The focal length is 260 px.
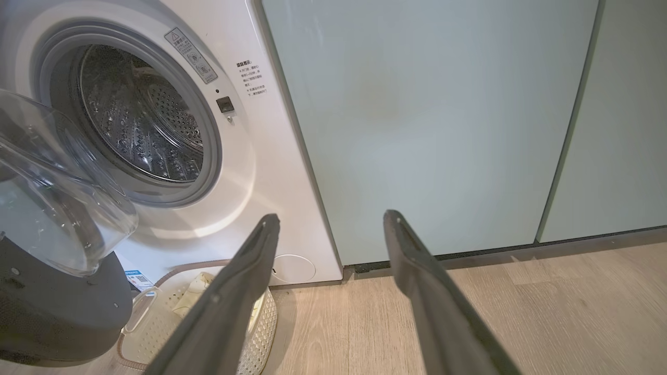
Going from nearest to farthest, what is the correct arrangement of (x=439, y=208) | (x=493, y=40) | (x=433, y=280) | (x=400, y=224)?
(x=433, y=280)
(x=400, y=224)
(x=493, y=40)
(x=439, y=208)

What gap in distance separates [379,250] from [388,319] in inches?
5.85

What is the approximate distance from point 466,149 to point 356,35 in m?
0.246

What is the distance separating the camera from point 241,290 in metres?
0.071

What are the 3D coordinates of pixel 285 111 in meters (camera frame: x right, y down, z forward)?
(-0.068, -0.115, 0.382)

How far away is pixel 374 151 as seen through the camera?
0.416 meters

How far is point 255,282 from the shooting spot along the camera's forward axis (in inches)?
3.08

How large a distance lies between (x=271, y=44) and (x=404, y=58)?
17.7 cm

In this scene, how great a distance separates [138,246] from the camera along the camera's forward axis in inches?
23.16

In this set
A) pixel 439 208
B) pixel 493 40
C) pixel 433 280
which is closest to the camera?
pixel 433 280

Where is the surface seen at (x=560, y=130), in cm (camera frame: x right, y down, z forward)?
(36.5, -9.1, 39.0)

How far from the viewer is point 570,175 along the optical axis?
1.433 feet

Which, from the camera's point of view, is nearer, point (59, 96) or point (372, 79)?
point (372, 79)

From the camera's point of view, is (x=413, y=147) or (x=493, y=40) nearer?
(x=493, y=40)

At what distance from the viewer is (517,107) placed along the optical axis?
37.1 cm

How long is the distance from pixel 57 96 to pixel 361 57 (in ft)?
1.702

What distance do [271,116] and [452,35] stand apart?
27.0 cm

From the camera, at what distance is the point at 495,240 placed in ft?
1.735

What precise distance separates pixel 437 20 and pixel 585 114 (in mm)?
287

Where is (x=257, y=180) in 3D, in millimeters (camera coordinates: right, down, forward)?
(-133, -11, 459)

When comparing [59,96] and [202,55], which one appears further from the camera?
[59,96]

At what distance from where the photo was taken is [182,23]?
324 mm

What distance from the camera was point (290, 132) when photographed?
0.401 metres
